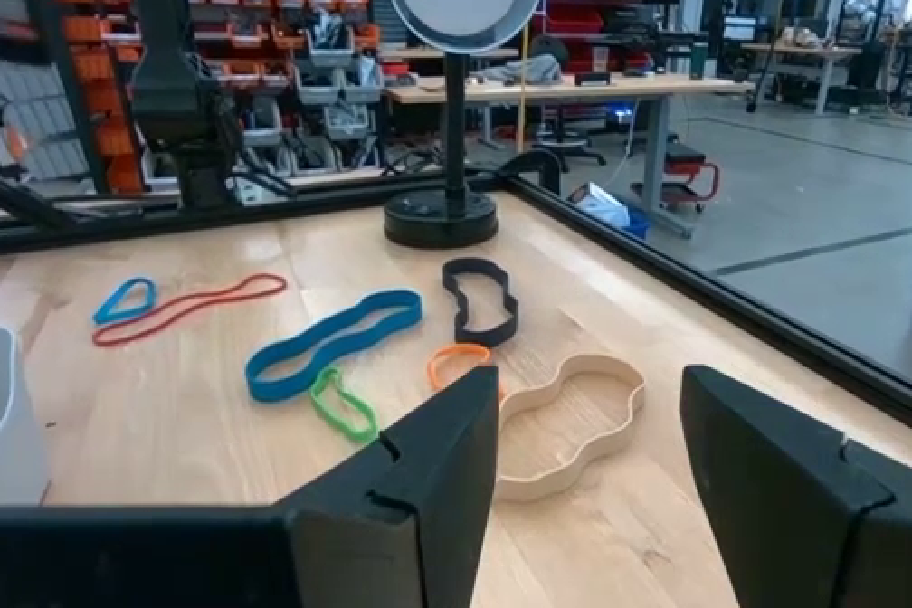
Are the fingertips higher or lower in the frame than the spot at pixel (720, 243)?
Lower
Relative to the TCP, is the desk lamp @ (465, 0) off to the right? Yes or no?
No
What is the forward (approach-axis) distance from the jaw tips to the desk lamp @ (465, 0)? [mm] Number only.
416
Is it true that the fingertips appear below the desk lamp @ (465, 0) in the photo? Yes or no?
Yes
